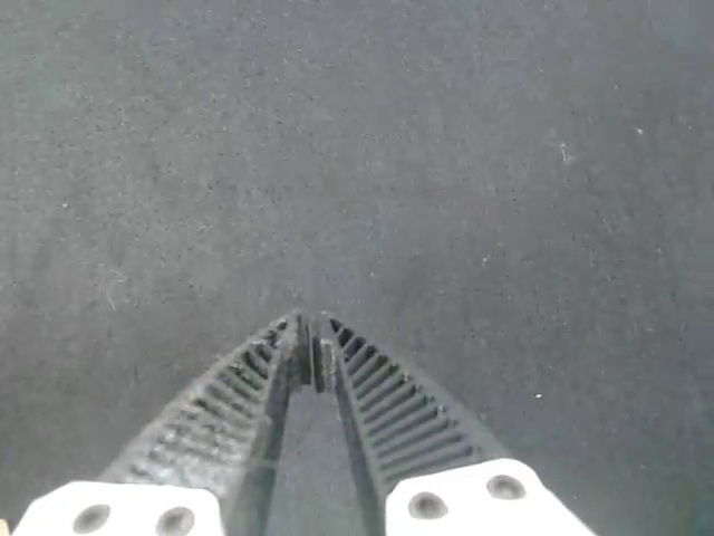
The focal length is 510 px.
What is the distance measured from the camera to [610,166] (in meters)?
0.184

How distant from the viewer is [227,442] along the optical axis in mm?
86

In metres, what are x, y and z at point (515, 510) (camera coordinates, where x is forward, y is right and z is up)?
(0.074, 0.024, -0.036)

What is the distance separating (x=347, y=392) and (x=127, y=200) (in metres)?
0.127

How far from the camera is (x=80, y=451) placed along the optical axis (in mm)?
171

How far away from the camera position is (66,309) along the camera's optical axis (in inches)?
7.09

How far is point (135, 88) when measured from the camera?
0.196 metres

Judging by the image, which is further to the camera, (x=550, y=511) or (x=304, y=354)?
(x=304, y=354)

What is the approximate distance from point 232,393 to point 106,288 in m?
0.106

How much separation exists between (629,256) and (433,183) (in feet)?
0.238

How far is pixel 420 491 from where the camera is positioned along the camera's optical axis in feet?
0.251

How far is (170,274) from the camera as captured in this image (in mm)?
181

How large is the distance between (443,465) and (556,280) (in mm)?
111

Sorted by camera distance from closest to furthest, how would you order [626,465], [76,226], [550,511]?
[550,511], [626,465], [76,226]

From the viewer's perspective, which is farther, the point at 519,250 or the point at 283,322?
the point at 519,250

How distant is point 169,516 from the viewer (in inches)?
2.83

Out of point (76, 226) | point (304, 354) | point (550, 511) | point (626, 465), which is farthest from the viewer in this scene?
point (76, 226)

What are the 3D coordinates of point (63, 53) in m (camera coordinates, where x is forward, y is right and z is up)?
(0.200, -0.113, 0.082)

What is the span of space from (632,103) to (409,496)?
0.174m

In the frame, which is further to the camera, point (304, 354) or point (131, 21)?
point (131, 21)

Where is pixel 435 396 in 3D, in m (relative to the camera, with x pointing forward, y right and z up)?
(0.097, 0.016, -0.026)

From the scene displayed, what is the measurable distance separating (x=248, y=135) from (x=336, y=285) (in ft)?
0.216

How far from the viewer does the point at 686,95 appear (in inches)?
7.41
